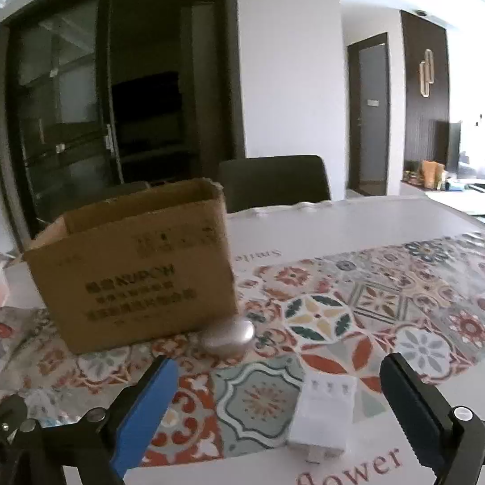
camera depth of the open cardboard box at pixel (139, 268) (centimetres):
25.4
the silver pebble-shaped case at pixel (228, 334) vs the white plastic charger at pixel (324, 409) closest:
white plastic charger
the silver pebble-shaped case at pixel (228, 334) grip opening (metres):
0.037
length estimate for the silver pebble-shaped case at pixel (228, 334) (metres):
0.061
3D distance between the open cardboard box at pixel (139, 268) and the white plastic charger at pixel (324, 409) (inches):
8.6
